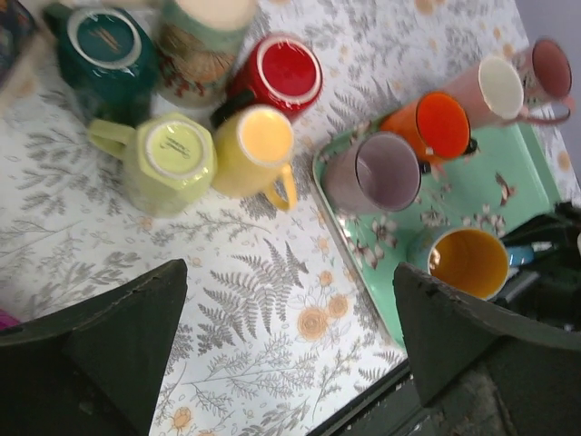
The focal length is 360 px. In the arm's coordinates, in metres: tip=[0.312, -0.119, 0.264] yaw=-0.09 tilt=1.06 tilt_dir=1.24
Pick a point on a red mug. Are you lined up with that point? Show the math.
Red mug: at (281, 74)
Spot straight below the gripper: (192, 268)
Offset right in the image ~ 0.062 m
Offset up in the image ~ 0.192 m
Image right, in the arm's axes = (cos(yaw), sin(yaw)) = (cos(-0.09), sin(-0.09)) = (0.996, -0.090)
Image up, in the arm's axes = (-sin(yaw), cos(yaw)) = (0.090, 0.996)
Move = offset right * image right + offset up * image up = 0.062 * (0.996, -0.090) + 0.192 * (0.090, 0.996) = (0.079, 0.186) m
Target = tip + move = (0.312, -0.119) + (0.079, 0.186) = (0.391, 0.067) m
Distance to move = sqrt(0.079**2 + 0.186**2) = 0.202 m
Lined up (within 0.02 m)? 0.202 >= 0.02, so no
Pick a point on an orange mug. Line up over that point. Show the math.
Orange mug: at (432, 123)
Spot straight below the gripper: (192, 268)
Offset right in the image ~ 0.265 m
Offset up in the image ~ 0.183 m
Image right, in the arm's axes = (cos(yaw), sin(yaw)) = (cos(-0.09), sin(-0.09)) = (0.996, -0.090)
Image up, in the arm's axes = (-sin(yaw), cos(yaw)) = (0.090, 0.996)
Move = offset right * image right + offset up * image up = 0.265 * (0.996, -0.090) + 0.183 * (0.090, 0.996) = (0.280, 0.158) m
Target = tip + move = (0.312, -0.119) + (0.280, 0.158) = (0.592, 0.039) m
Distance to move = sqrt(0.280**2 + 0.158**2) = 0.322 m
Already lined up (within 0.02 m)? 0.322 >= 0.02, so no
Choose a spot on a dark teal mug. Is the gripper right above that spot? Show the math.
Dark teal mug: at (105, 54)
Spot straight below the gripper: (192, 268)
Offset right in the image ~ -0.091 m
Offset up in the image ~ 0.158 m
Image right, in the arm's axes = (cos(yaw), sin(yaw)) = (cos(-0.09), sin(-0.09)) = (0.996, -0.090)
Image up, in the arm's axes = (-sin(yaw), cos(yaw)) = (0.090, 0.996)
Move = offset right * image right + offset up * image up = -0.091 * (0.996, -0.090) + 0.158 * (0.090, 0.996) = (-0.076, 0.166) m
Target = tip + move = (0.312, -0.119) + (-0.076, 0.166) = (0.236, 0.047) m
Distance to move = sqrt((-0.076)**2 + 0.166**2) = 0.183 m
Lined up (within 0.02 m)? 0.183 >= 0.02, so no
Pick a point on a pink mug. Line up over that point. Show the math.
Pink mug: at (488, 91)
Spot straight below the gripper: (192, 268)
Offset right in the image ~ 0.333 m
Offset up in the image ~ 0.228 m
Image right, in the arm's axes = (cos(yaw), sin(yaw)) = (cos(-0.09), sin(-0.09)) = (0.996, -0.090)
Image up, in the arm's axes = (-sin(yaw), cos(yaw)) = (0.090, 0.996)
Move = offset right * image right + offset up * image up = 0.333 * (0.996, -0.090) + 0.228 * (0.090, 0.996) = (0.352, 0.197) m
Target = tip + move = (0.312, -0.119) + (0.352, 0.197) = (0.664, 0.078) m
Distance to move = sqrt(0.352**2 + 0.197**2) = 0.403 m
Already lined up (within 0.02 m)? 0.403 >= 0.02, so no
